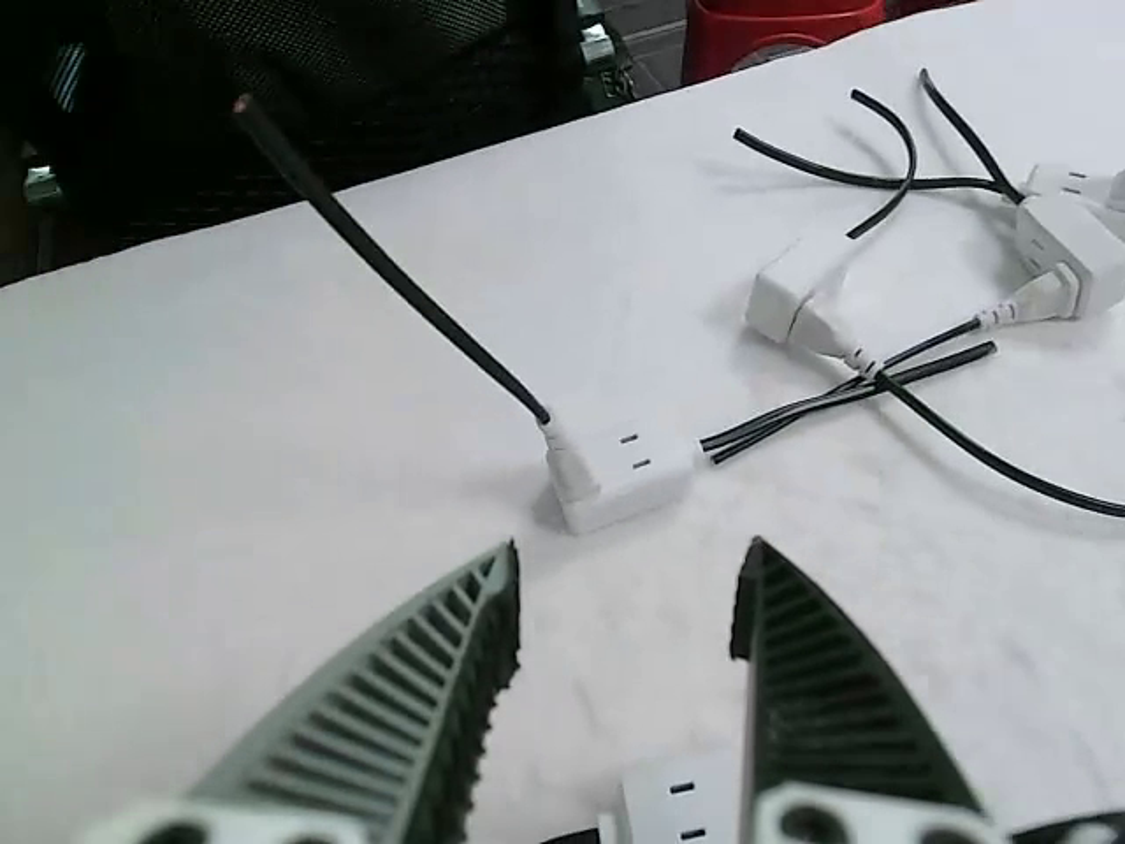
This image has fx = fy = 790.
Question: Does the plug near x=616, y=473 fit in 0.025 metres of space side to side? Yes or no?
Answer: no

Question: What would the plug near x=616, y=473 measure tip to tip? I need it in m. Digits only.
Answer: 0.053

